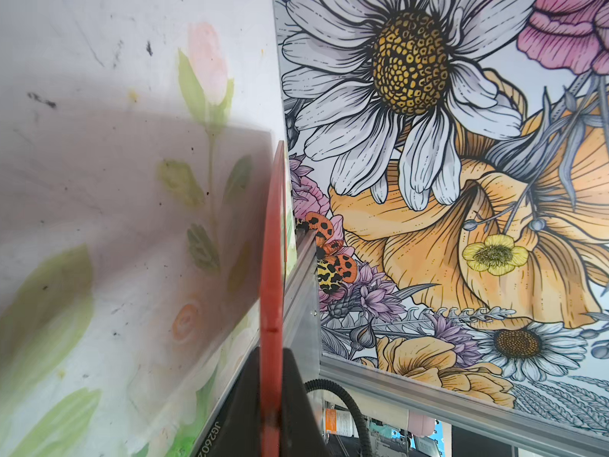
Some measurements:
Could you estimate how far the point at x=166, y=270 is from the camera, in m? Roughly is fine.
0.14 m
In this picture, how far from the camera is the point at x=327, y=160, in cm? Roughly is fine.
39 cm
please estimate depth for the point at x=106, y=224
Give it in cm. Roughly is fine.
11 cm
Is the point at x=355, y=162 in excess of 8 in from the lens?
Yes
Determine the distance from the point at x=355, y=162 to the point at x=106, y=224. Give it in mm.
327 mm
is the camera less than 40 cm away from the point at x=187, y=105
Yes
